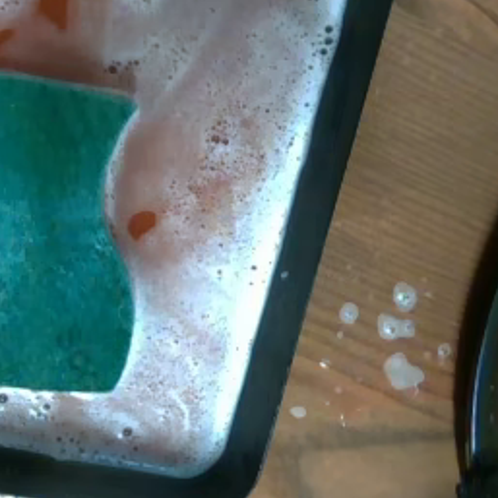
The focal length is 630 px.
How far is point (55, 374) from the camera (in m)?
0.232
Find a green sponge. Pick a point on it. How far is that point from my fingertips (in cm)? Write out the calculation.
Where the fingertips would meet: pixel (202, 477), depth ≈ 9.5 cm
Green sponge: pixel (26, 130), depth ≈ 22.2 cm
Ahead = object depth - fingertip depth = 22.2 - 9.5 = 12.7 cm
Right of the fingertips ≈ -6.4 cm
Down from the fingertips ≈ -7.8 cm
Total distance = √(ahead² + right² + down²) = √(12.7² + (-6.4)² + (-7.8)²) = 16.2 cm
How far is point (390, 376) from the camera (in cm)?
30.6
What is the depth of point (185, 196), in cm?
26.1
